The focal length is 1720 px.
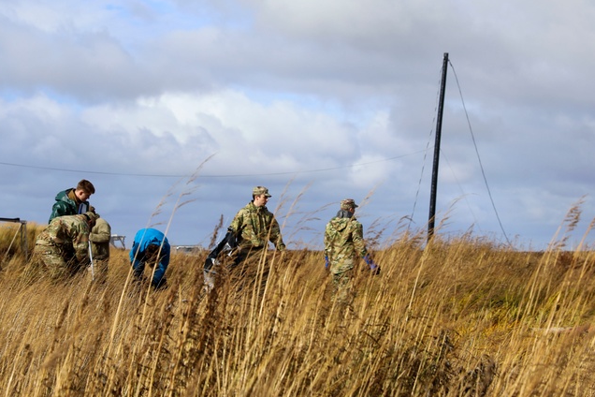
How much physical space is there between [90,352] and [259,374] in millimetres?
1349

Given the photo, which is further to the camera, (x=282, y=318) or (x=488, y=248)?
(x=488, y=248)

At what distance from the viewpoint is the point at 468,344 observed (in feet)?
32.3

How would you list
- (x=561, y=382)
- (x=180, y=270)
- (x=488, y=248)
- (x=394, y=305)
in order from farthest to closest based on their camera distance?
(x=488, y=248) → (x=180, y=270) → (x=394, y=305) → (x=561, y=382)

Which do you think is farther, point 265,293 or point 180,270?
point 180,270

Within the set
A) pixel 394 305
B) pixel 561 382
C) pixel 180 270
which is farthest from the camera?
pixel 180 270

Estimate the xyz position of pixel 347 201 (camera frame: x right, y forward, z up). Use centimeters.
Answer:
(52, 1783, -3)

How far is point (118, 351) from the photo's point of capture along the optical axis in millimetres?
7748

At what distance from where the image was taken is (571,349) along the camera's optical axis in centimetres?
837

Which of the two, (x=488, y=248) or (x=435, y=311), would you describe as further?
(x=488, y=248)

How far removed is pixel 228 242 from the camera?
14.1 metres

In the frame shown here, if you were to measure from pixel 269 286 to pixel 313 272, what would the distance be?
3.54ft

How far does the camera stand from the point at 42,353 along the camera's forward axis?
8899mm

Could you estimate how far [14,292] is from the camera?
14323 mm

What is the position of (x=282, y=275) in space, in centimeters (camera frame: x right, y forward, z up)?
(-8, 904, -40)

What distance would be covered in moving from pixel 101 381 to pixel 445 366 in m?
2.03

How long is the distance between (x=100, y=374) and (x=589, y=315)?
964 centimetres

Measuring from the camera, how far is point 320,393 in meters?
7.30

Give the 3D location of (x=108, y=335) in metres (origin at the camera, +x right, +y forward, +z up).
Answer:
(-0.90, 8.19, -0.65)

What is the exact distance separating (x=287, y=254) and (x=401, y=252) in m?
1.03

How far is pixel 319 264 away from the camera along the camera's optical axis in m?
10.6

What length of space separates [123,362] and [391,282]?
7.25 feet

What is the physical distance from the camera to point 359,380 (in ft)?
25.7
